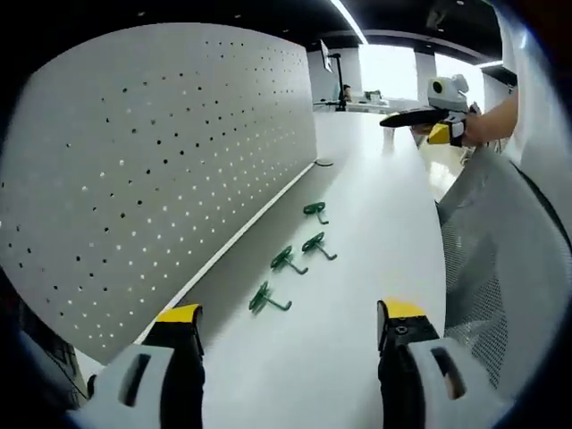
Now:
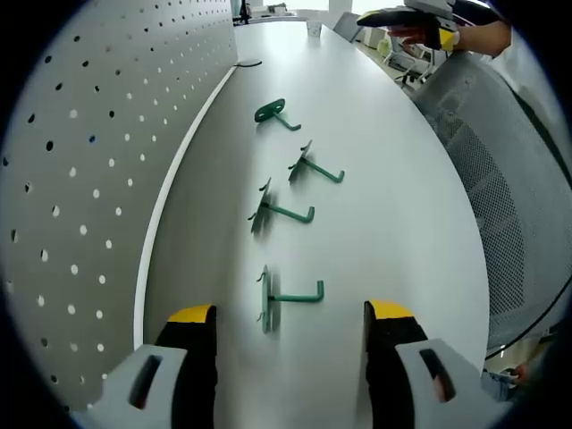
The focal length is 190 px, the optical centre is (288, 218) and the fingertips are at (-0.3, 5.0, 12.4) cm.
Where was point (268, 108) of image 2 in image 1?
[313, 206]
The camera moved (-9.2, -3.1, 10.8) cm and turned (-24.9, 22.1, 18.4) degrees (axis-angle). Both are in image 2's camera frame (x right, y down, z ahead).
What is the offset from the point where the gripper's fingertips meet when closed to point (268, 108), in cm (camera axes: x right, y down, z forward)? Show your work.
Match in image 1: (313, 206)
Lens distortion: large, but it has little effect on this depth
Corrected for the turn = (313, 206) rotated by (24.9, -22.1, -18.4) degrees = (215, 117)
Shift in x = 215 - 268 = -53 px
Pixels from centre = 215 - 288 = -73 px
Depth = (focal length · move right - pixels from centre · move ahead) / shift = (190 · (-9.2) - (-73) · 10.8) / (-53) = (-1748 - (-788.4)) / (-53) = -959.6 / (-53) = 18.1 cm
Right of the camera ≈ -2.2 cm
Down from the camera ≈ -12.0 cm
Offset = (right, down, depth) - fingertips = (-2.2, -12.0, 18.1) - (-0.3, 5.0, 12.4) = (-1.9, -17.0, 5.7) cm
Between the fingers? no
